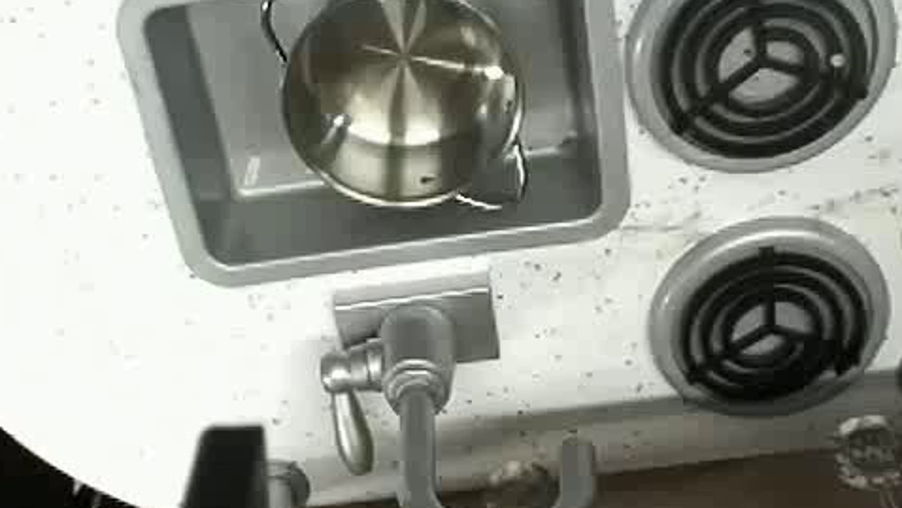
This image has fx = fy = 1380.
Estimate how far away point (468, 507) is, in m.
0.850
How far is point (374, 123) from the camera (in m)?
0.760
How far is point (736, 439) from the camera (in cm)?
84.7
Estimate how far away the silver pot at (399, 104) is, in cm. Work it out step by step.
Physical size: about 13.1 cm
Edges: (282, 109), (520, 86)
Size in the image = sqrt((520 - 282)^2 + (109 - 86)^2) = 239 px
Distance from the camera = focal length * physical size / size in the image = 1380 * 13.1 / 239 = 75.6 cm
